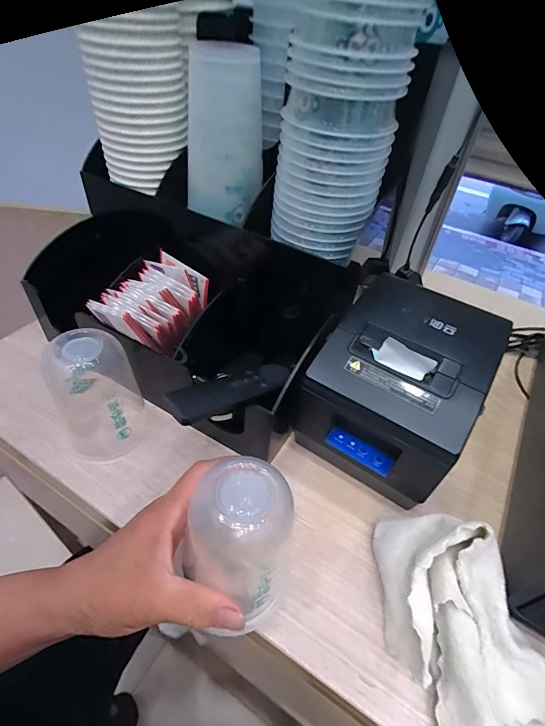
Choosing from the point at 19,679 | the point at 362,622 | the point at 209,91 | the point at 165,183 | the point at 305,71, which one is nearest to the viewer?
the point at 305,71

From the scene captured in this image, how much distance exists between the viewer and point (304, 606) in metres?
0.283

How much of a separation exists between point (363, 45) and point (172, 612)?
354mm

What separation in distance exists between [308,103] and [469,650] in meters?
0.370

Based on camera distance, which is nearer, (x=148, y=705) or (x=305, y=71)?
(x=305, y=71)

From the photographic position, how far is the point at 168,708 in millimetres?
920

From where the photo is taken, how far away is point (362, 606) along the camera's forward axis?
11.30 inches

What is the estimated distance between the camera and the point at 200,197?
35.9cm

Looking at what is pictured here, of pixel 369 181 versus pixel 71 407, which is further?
pixel 71 407

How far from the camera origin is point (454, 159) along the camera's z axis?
39.5 cm

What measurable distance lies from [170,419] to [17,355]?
20.4 cm

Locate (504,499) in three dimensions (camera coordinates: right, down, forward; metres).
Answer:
(0.219, 0.129, 0.357)

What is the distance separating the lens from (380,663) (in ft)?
0.863

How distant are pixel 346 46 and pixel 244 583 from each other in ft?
1.083

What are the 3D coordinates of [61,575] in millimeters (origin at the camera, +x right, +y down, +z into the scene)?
(-140, 141, 250)

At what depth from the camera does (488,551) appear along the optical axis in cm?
26.9

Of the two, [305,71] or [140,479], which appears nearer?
[305,71]

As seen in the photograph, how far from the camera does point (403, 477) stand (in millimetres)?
299

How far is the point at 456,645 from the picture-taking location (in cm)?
24.1

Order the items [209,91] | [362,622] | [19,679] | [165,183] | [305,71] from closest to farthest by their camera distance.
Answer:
[305,71]
[362,622]
[209,91]
[165,183]
[19,679]

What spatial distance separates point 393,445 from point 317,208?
0.650 feet

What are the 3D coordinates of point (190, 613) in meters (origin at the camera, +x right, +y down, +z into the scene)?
(-0.048, 0.146, 0.220)

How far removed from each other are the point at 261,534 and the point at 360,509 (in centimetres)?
15.5
